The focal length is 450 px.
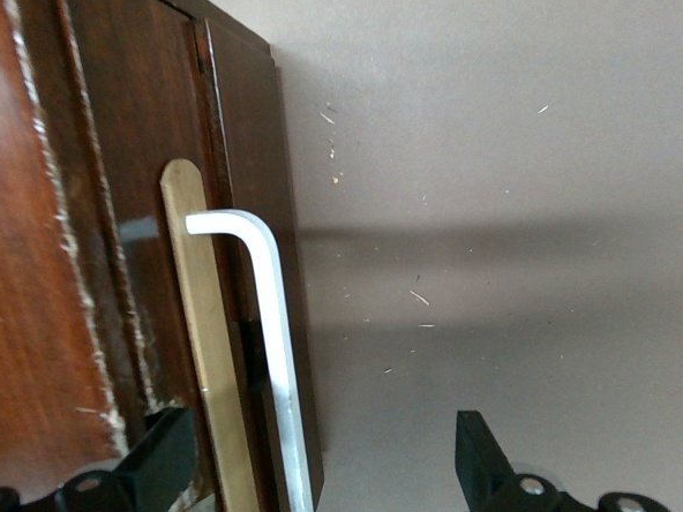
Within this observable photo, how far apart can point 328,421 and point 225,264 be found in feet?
0.703

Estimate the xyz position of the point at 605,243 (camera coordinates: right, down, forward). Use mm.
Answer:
(178, -8, 298)

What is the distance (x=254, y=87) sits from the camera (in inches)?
9.80

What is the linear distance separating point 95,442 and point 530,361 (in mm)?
288

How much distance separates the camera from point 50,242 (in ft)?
0.394

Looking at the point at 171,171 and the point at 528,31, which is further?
the point at 528,31

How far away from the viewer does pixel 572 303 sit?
12.26 inches

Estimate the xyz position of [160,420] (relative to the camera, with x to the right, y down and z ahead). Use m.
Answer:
(-0.058, 0.053, 0.143)

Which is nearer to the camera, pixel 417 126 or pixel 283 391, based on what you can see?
pixel 283 391

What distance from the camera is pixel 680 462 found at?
12.95 inches

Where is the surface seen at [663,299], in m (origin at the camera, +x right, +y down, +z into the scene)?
(0.221, 0.030, 0.301)

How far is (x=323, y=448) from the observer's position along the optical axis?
0.371 metres

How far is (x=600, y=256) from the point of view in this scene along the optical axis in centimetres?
30.1

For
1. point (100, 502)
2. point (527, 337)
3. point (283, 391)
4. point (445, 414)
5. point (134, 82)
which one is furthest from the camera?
point (445, 414)

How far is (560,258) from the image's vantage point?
30.5 cm

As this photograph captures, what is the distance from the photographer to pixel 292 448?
188mm

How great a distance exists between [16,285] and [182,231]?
5.4 centimetres

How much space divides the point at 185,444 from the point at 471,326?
0.232 m

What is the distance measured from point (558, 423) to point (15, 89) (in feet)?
1.228

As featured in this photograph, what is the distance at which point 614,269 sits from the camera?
301 millimetres

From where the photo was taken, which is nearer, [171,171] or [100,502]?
[100,502]

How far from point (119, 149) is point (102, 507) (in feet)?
0.316

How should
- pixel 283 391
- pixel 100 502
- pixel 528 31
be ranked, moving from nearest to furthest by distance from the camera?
1. pixel 100 502
2. pixel 283 391
3. pixel 528 31
